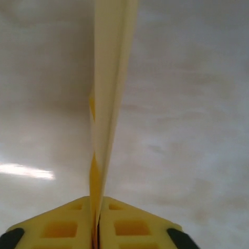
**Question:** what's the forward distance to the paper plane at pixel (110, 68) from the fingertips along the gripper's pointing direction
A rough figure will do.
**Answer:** 0.08 m.

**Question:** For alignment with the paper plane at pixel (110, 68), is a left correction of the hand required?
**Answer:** Nope.

